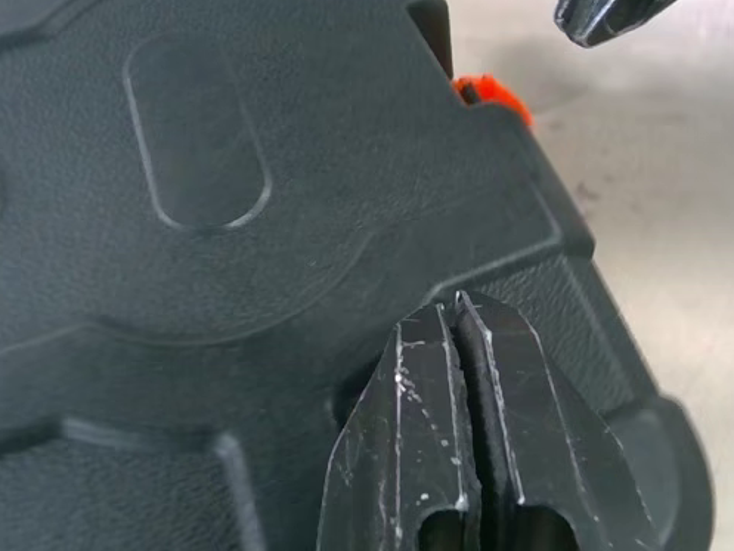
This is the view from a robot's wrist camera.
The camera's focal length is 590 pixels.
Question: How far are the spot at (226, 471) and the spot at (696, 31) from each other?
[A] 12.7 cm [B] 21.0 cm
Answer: B

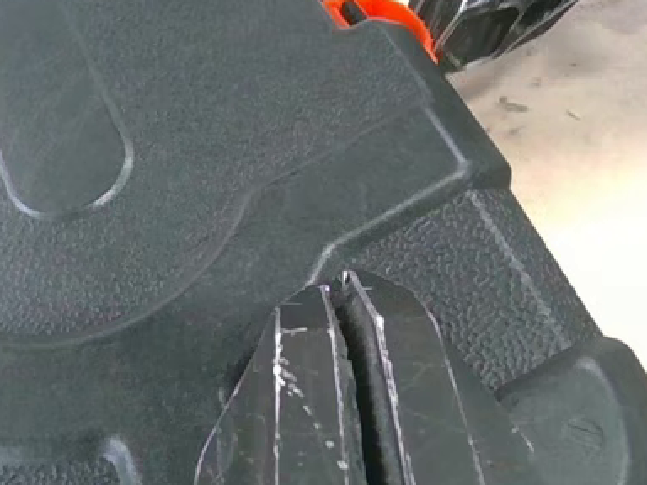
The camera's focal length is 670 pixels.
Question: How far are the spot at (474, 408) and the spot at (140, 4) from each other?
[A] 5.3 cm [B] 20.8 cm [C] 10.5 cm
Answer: C

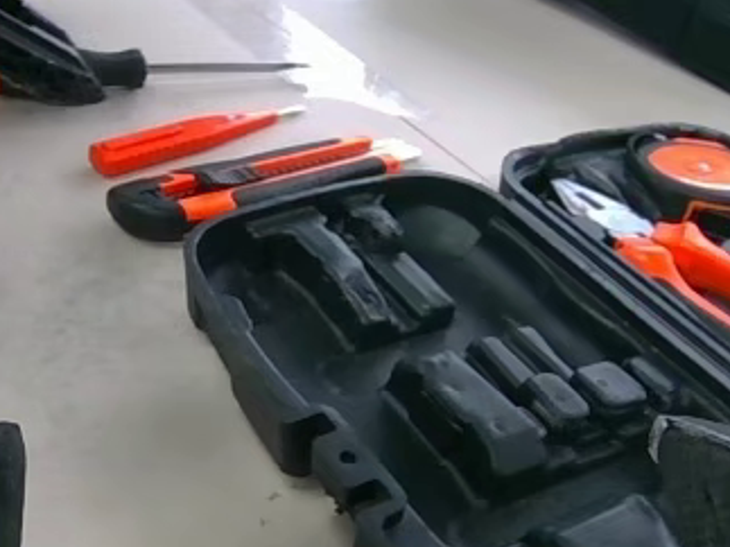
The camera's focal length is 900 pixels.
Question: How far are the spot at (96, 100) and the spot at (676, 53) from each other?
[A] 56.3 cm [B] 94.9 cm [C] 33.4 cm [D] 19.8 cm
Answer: C

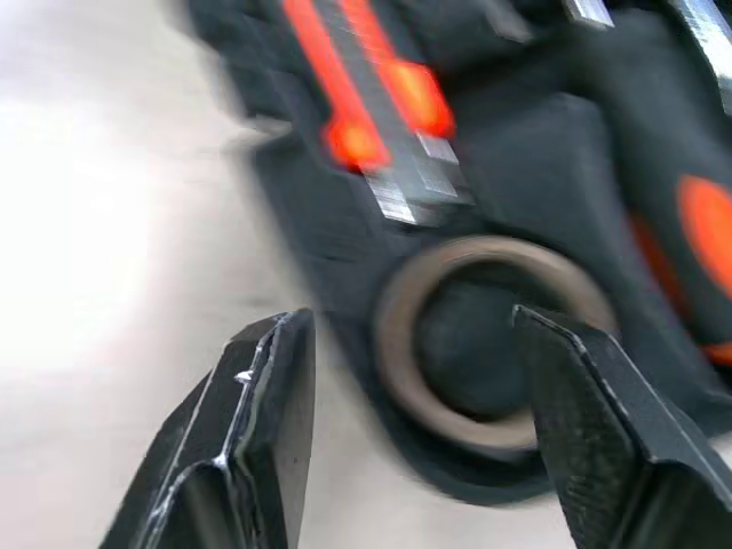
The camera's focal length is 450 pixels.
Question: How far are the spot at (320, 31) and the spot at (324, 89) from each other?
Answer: 1.7 cm

